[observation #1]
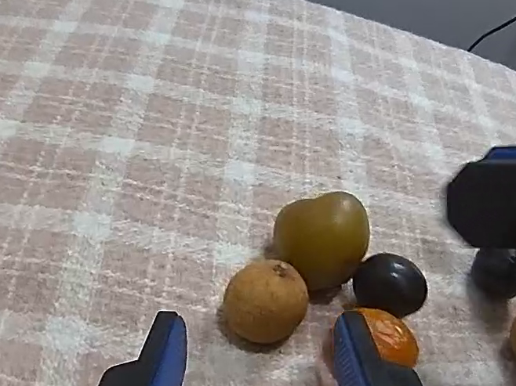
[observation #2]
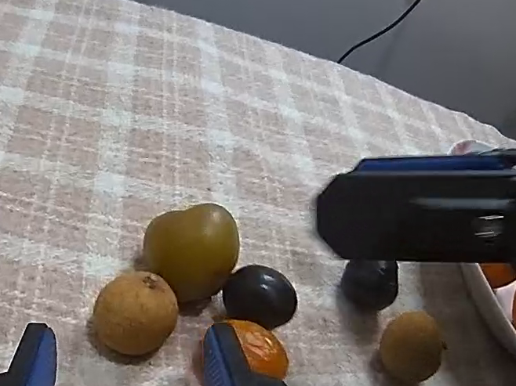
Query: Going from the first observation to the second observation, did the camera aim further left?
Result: no
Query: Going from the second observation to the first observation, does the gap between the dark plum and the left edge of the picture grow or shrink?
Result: grow
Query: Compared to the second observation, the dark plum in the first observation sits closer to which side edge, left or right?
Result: right
